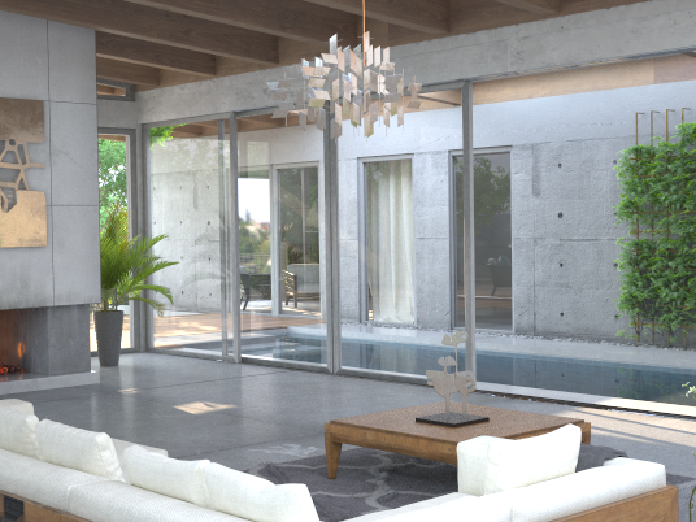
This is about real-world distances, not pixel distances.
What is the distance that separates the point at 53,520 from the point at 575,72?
11312mm

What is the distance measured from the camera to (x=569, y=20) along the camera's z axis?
29.9 feet

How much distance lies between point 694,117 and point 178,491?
10.4 meters

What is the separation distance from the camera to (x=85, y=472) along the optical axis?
4570 millimetres

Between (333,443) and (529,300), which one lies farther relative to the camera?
(529,300)

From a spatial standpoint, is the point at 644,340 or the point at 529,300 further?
the point at 529,300

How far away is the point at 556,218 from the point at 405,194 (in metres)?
4.36

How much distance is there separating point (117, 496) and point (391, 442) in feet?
7.90

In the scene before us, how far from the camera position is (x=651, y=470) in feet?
14.8

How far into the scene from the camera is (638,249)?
1349cm

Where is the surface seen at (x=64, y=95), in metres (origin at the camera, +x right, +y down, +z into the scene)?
(-2.66, -1.55, 10.79)

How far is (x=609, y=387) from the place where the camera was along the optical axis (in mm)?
10697

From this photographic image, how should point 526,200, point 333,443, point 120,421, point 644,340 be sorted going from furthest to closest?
point 526,200
point 644,340
point 120,421
point 333,443

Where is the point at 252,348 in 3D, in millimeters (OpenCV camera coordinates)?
(-1036, 951, 12491)

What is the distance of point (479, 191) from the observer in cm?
1555

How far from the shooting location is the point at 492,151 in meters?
15.3

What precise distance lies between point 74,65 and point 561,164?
6412mm

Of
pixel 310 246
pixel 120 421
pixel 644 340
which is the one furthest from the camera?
pixel 644 340

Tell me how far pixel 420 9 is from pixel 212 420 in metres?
3.86

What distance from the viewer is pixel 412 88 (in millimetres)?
6056

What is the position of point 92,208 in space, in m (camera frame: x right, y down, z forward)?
(-2.44, -0.50, 11.00)

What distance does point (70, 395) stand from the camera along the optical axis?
33.7 ft

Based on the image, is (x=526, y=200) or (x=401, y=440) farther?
(x=526, y=200)
